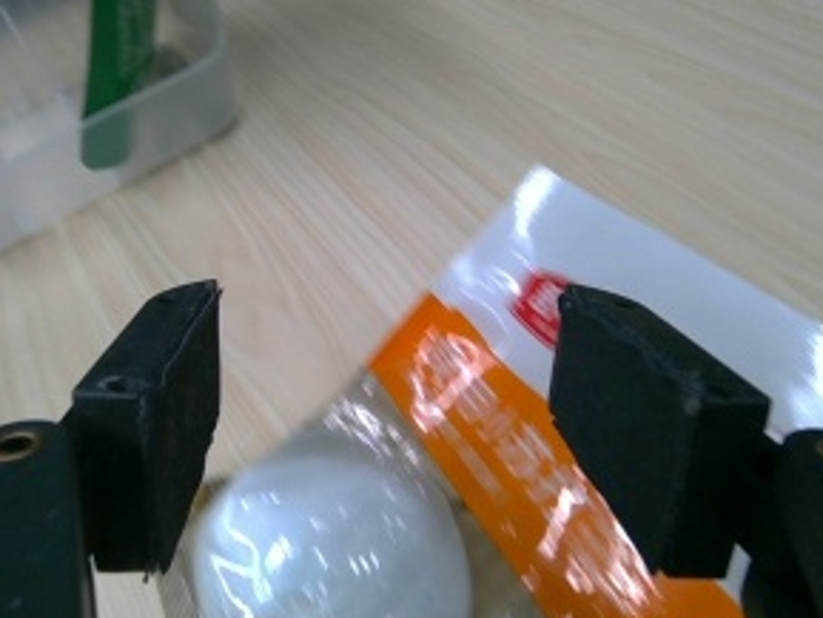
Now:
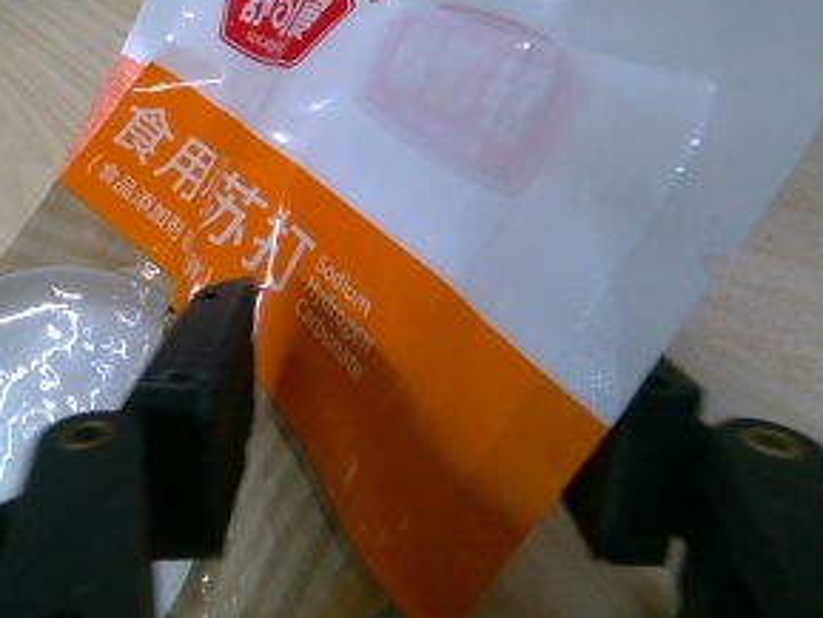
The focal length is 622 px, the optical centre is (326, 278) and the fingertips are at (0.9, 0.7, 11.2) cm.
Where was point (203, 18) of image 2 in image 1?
[500, 286]
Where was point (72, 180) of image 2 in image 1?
[381, 371]
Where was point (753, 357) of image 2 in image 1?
out of view
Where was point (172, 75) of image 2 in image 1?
[467, 316]
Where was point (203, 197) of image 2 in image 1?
[487, 427]
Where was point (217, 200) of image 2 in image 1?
[513, 438]
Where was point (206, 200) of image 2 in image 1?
[493, 431]
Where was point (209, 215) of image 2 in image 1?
[504, 445]
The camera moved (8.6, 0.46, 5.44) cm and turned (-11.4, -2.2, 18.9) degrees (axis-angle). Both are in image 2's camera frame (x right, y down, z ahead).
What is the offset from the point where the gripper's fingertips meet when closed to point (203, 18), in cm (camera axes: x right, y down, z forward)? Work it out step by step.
Match in image 1: (500, 286)
Lens distortion: small
Corrected for the turn = (500, 286) rotated by (11.4, 2.2, -18.9) degrees = (503, 99)
Disparity in x = 503 - 203 = 300 px
Pixels from centre = 503 - 326 = 177 px
Depth = (focal length * move right - pixels from centre * move ahead) / disparity = (622 * 8.6 - 177 * 5.44) / 300 = (5349.2 - 962.88) / 300 = 4386.32 / 300 = 14.6 cm
Right of the camera = (x - centre x) * depth / focal length = (203 - 326) * 14.6 / 622 = -2.9 cm
Down from the camera = (y - centre y) * depth / focal length = (18 - 278) * 14.6 / 622 = -6.1 cm
From the fingertips = (right, down, depth) - fingertips = (-2.9, -6.1, 14.6) - (0.9, 0.7, 11.2) = (-3.8, -6.8, 3.4) cm
Between the fingers? no
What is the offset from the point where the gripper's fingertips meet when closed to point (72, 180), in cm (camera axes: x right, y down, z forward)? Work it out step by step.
Match in image 1: (381, 371)
Lens distortion: small
Corrected for the turn = (381, 371) rotated by (11.4, 2.2, -18.9) degrees = (411, 222)
Disparity in x = 411 - 72 = 339 px
Pixels from centre = 411 - 326 = 85 px
Depth = (focal length * move right - pixels from centre * move ahead) / disparity = (622 * 8.6 - 85 * 5.44) / 339 = (5349.2 - 462.4) / 339 = 4886.8 / 339 = 14.4 cm
Right of the camera = (x - centre x) * depth / focal length = (72 - 326) * 14.4 / 622 = -5.9 cm
Down from the camera = (y - centre y) * depth / focal length = (180 - 278) * 14.4 / 622 = -2.3 cm
From the fingertips = (right, down, depth) - fingertips = (-5.9, -2.3, 14.4) - (0.9, 0.7, 11.2) = (-6.8, -3.0, 3.2) cm
Between the fingers? no
